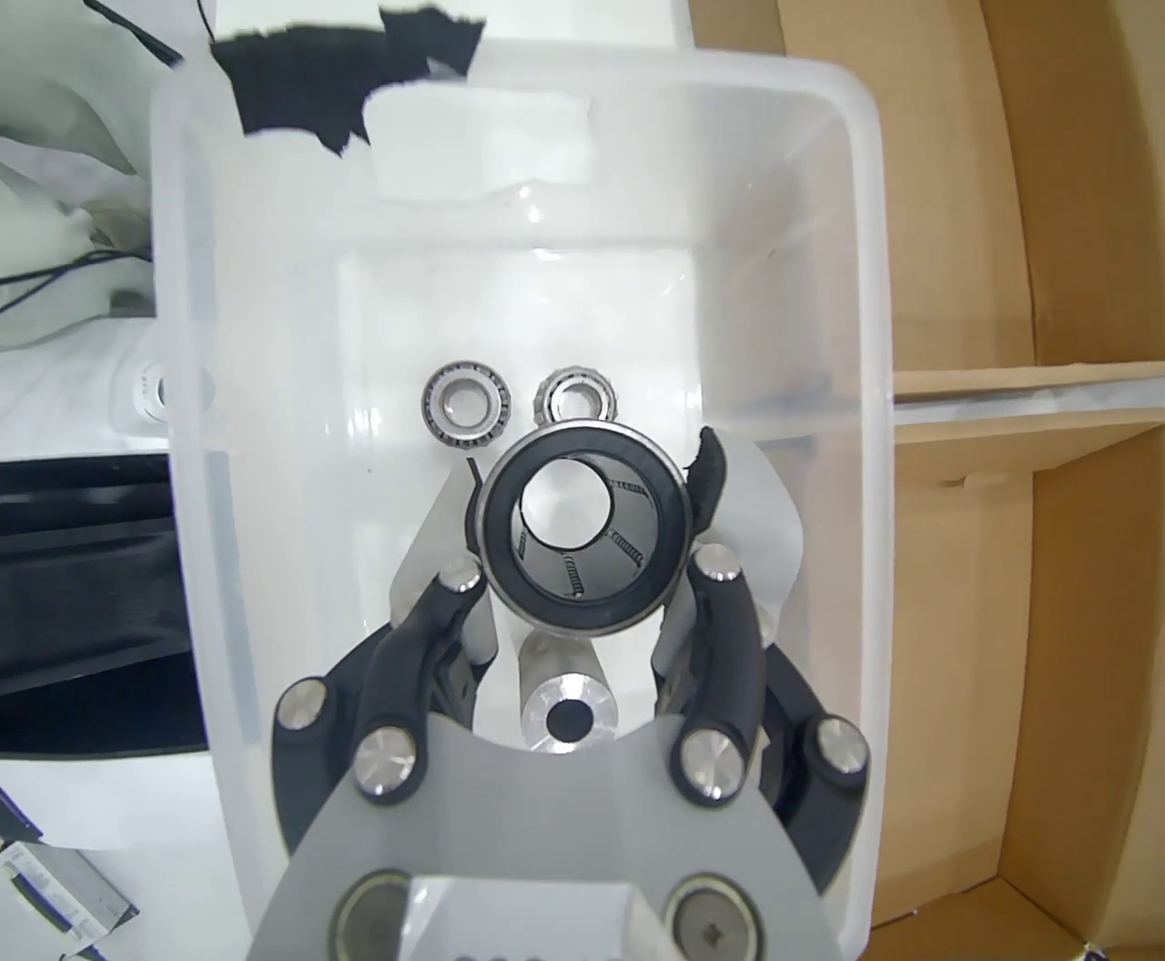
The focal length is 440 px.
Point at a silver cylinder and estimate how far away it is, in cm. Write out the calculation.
Pixel: (568, 702)
Endpoints: (521, 692), (609, 689)
Size in pixels = √((609 - 521)² + (692 - 689)²) = 88 px
True size ≈ 3.4 cm
Distance from the camera = focal length · true size / size in pixels = 440 · 3.4 / 88 = 17.0 cm
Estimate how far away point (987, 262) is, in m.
0.23
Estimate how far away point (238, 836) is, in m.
0.10
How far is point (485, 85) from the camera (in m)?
0.11
